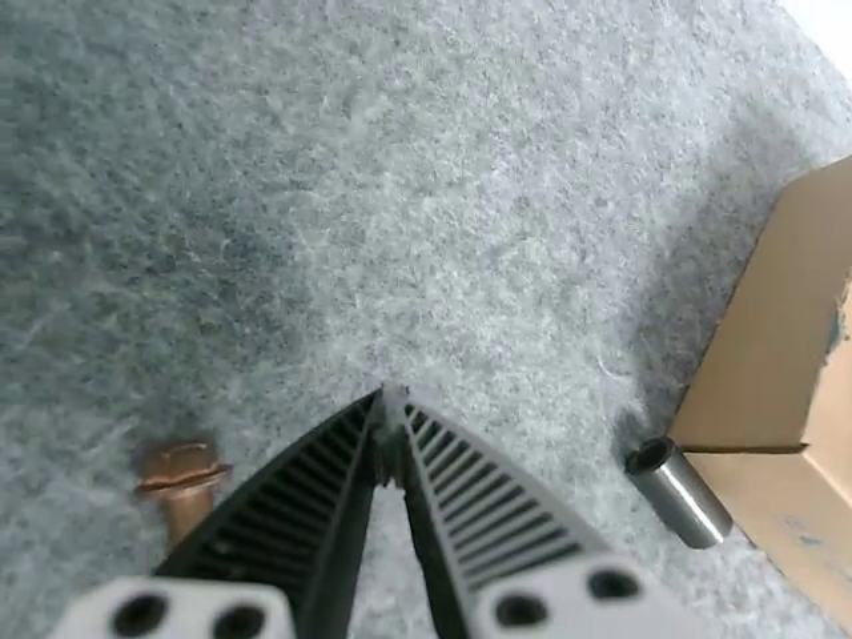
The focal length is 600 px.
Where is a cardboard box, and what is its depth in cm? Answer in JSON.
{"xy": [779, 360], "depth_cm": 19.3}
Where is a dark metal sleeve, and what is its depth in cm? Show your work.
Location: (679, 494)
Opposite edges: (657, 512), (701, 477)
Apparent span = √((701 − 657)² + (512 − 477)²) = 56 px
Physical span ≈ 1.8 cm
Depth = focal length × physical span ÷ apparent span = 600 × 1.8 ÷ 56 = 19.3 cm
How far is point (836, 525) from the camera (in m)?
0.18
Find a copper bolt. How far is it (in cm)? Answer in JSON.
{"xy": [180, 477], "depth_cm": 12.9}
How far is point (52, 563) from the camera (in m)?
0.13
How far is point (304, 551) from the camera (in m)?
0.09
